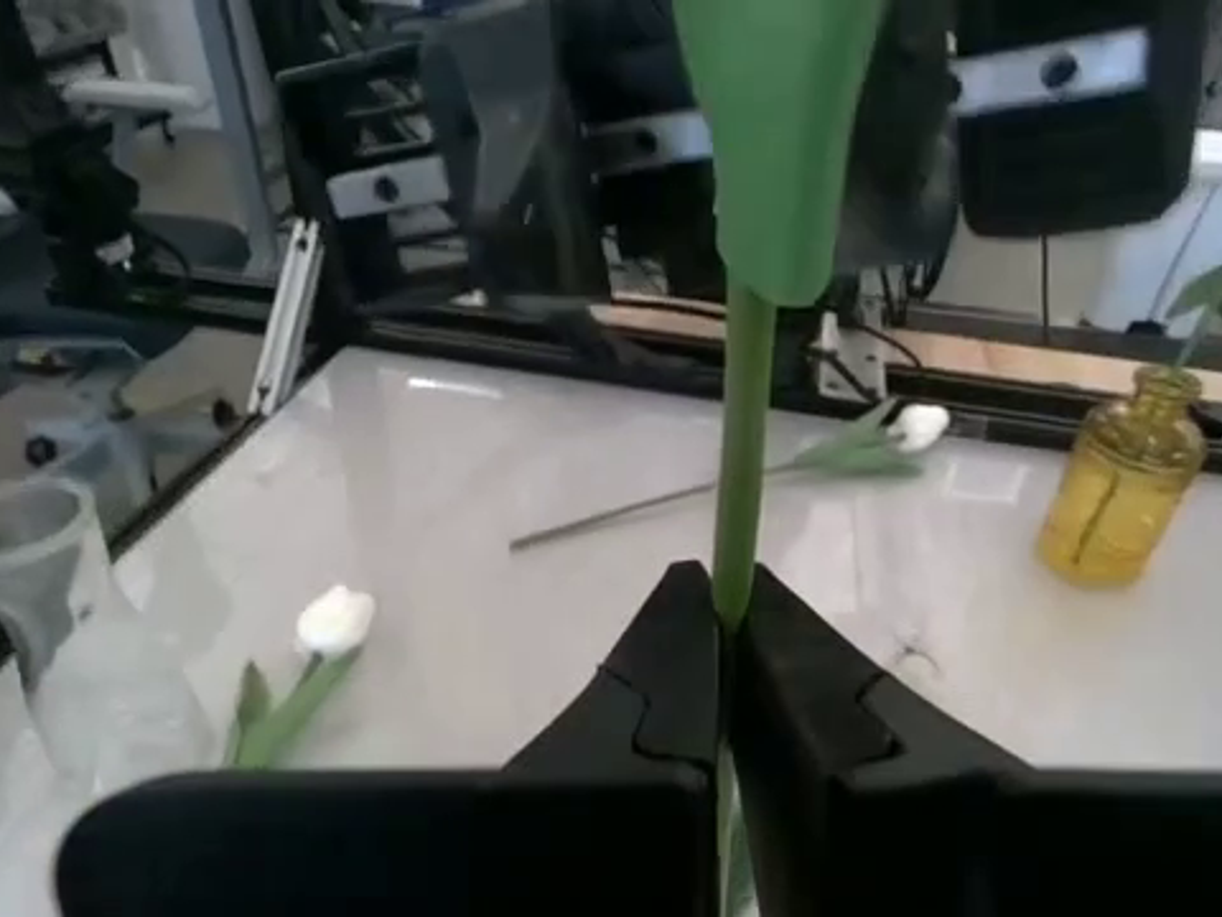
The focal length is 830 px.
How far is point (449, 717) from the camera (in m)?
0.399
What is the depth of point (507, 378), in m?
0.677
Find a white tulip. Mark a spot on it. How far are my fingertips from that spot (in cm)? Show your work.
Where the fingertips would meet: pixel (723, 604), depth ≈ 10.9 cm
White tulip: pixel (334, 622), depth ≈ 41.0 cm
Ahead = object depth - fingertip depth = 41.0 - 10.9 = 30.1 cm
Right of the fingertips ≈ -16.5 cm
Down from the fingertips ≈ 6.1 cm
Straight-line distance = √(ahead² + right² + down²) = √(30.1² + (-16.5)² + 6.1²) = 34.9 cm
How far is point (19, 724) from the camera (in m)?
0.381
